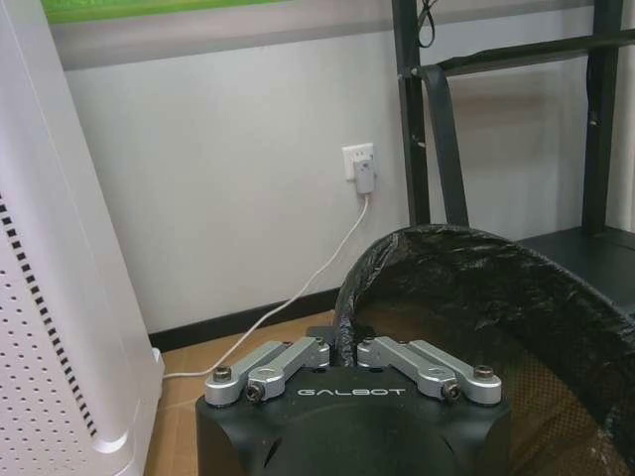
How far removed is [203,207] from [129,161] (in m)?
0.191

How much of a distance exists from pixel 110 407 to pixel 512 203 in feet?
3.658

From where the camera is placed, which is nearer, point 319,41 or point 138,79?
point 138,79

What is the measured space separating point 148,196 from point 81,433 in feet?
1.784

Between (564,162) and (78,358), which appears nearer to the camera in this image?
(78,358)

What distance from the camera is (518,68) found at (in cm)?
104.4

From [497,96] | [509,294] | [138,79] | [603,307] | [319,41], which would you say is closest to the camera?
[603,307]

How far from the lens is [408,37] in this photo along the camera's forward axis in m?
0.827

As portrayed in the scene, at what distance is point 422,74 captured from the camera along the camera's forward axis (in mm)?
771

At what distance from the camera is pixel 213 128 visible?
898mm

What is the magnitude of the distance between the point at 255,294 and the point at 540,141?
917mm

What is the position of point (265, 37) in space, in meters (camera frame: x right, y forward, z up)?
(-0.118, 0.872, 0.462)

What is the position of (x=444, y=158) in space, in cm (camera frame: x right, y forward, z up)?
(24.8, 76.8, 16.7)

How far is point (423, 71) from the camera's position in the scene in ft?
2.529

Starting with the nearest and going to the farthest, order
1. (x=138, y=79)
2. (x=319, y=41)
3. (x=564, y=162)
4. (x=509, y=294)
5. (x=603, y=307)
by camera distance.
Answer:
(x=603, y=307) < (x=509, y=294) < (x=138, y=79) < (x=319, y=41) < (x=564, y=162)

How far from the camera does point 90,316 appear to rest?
508mm

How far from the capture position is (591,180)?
41.21 inches

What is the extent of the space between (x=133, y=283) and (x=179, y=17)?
1.998ft

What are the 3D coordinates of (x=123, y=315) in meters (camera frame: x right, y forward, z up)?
(-0.323, 0.647, -0.121)

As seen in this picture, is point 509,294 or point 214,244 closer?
point 509,294

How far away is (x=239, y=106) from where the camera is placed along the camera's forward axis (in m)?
0.898

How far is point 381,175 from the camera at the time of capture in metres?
1.029

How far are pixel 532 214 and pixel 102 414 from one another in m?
1.192
